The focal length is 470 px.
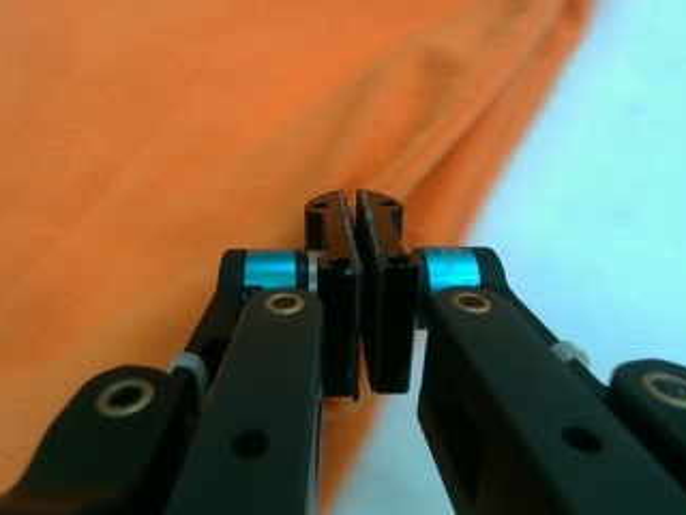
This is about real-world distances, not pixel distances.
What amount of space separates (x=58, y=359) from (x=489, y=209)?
13.3cm

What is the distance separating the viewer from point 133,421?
0.056 m

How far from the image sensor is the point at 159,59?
0.165 m

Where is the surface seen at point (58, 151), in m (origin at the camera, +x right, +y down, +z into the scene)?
(-0.096, -0.036, 0.150)

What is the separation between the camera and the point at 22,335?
0.123 m

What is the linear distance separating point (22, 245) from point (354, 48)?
13.1 centimetres

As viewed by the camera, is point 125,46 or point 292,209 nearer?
point 292,209

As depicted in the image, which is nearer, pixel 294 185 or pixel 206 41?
pixel 294 185

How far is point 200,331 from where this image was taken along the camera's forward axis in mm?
78

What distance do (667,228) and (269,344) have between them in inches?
5.56

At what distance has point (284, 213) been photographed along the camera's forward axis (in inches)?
5.56

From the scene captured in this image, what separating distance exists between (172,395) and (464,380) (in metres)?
0.040

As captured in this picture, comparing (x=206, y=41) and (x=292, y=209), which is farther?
(x=206, y=41)

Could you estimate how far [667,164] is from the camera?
16.0cm

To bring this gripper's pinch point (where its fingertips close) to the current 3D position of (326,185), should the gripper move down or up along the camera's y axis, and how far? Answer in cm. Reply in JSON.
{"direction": "up", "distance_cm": 2.9}

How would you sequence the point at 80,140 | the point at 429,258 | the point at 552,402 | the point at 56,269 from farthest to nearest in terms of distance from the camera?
the point at 80,140
the point at 56,269
the point at 429,258
the point at 552,402

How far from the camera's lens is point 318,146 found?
0.154m

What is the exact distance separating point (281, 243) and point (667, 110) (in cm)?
14.3

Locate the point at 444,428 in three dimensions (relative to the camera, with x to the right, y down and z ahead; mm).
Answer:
(17, 28, 78)

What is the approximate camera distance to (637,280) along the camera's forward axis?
0.472 feet

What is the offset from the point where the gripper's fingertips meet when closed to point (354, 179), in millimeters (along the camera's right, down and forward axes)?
(2, -31, 32)

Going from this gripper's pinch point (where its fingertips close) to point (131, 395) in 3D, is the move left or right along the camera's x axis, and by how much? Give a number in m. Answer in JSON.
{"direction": "left", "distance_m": 0.030}

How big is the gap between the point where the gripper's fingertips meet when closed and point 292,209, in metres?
0.040

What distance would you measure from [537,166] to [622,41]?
0.225 feet

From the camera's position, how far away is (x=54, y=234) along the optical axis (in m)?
0.137

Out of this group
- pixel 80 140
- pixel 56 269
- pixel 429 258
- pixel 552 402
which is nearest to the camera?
pixel 552 402

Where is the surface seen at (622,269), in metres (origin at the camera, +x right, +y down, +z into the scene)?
(0.084, 0.004, 0.145)
